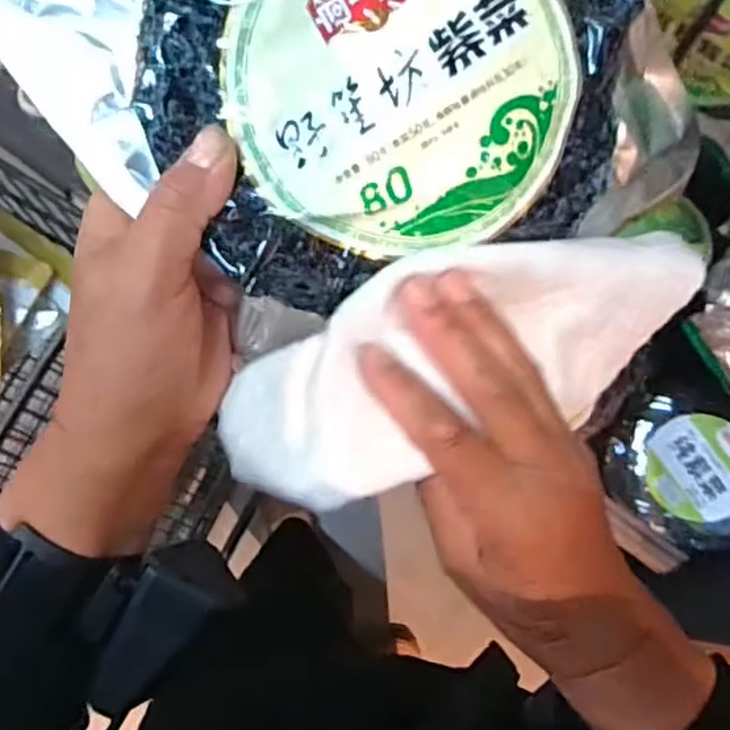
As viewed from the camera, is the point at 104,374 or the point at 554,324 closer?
the point at 104,374

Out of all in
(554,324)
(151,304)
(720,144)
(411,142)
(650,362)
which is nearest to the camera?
(151,304)

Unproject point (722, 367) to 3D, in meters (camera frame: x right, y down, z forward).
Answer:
(0.338, 0.002, 0.703)

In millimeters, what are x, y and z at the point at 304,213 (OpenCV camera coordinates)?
(-25, -62, 299)

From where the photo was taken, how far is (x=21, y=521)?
289 millimetres

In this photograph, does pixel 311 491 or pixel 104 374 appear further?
pixel 311 491

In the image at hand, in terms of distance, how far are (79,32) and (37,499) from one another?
18.5 centimetres

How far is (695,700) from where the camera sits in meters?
0.314

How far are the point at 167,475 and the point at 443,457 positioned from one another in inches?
4.60

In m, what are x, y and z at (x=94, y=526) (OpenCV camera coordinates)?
(-0.107, 0.064, 0.292)

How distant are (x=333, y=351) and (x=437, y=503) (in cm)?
7.7

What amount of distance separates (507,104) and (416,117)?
3.8cm

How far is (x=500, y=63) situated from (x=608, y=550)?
208 mm

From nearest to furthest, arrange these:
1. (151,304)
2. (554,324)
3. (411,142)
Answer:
(151,304) → (411,142) → (554,324)

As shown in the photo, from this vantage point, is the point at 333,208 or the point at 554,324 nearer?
the point at 333,208

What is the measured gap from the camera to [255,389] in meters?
0.316

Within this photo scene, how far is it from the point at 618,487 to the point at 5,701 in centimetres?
77.0

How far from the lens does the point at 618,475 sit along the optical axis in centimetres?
91.2

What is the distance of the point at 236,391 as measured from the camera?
1.047ft

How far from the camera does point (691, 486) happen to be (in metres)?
0.911

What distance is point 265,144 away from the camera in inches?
11.44

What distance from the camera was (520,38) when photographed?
0.294m

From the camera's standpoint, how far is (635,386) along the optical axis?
912mm
